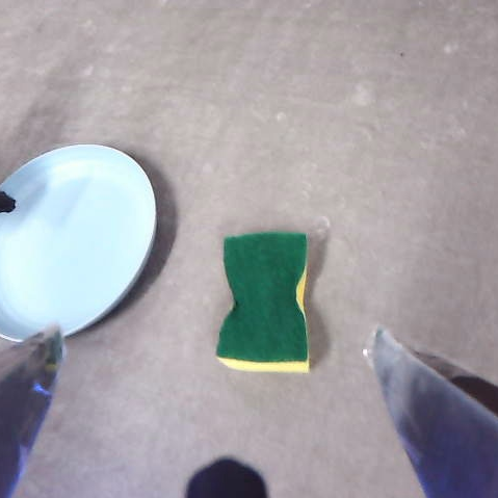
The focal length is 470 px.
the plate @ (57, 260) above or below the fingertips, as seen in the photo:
above
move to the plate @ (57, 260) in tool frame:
left 6.1 in; down 4.0 in; forward 11.9 in
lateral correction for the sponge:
right
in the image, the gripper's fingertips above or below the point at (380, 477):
above
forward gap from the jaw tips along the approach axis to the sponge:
6.9 in
